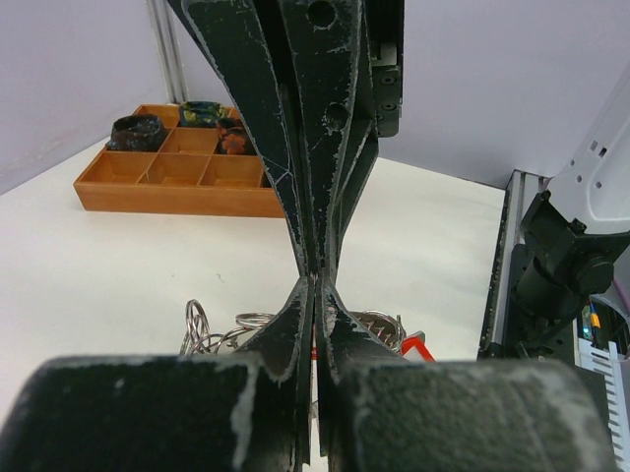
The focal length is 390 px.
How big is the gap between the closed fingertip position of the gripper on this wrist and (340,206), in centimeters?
4.1

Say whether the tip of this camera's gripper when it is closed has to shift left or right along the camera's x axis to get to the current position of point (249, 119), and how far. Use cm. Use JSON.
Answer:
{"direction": "left", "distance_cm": 2.2}

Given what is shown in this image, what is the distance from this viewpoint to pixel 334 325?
0.313 feet

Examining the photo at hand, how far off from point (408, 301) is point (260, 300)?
175mm

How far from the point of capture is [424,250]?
1.721ft

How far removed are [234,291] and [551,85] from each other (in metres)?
0.557

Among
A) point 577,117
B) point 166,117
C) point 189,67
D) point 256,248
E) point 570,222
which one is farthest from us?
point 189,67

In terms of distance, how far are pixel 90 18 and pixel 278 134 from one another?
28.31 inches

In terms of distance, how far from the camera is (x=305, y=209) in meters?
0.149

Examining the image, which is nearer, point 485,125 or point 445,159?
point 485,125

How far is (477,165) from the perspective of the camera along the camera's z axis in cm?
70.3

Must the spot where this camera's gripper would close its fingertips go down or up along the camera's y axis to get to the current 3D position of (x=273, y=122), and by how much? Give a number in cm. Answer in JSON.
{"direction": "up", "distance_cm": 5.8}

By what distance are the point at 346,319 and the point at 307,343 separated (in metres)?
0.018

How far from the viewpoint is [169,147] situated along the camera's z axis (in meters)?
0.622

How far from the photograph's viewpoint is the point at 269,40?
0.379ft

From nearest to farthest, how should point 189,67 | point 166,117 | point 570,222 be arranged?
point 570,222 < point 166,117 < point 189,67

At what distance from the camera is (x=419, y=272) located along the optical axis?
1.616ft

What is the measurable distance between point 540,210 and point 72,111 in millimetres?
739

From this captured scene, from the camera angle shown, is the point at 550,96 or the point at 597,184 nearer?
the point at 597,184

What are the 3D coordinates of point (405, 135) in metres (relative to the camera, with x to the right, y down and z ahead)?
(0.158, -0.189, 0.723)

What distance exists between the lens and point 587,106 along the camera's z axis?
579 millimetres

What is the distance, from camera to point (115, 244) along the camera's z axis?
0.510m

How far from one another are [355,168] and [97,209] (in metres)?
0.506

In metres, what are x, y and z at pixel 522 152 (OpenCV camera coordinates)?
(0.348, -0.143, 0.659)

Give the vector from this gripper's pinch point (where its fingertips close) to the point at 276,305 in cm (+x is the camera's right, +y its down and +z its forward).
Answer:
(-5.0, 6.2, 29.7)

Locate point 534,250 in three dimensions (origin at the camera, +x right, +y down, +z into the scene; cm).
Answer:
(21.6, 1.5, 38.8)
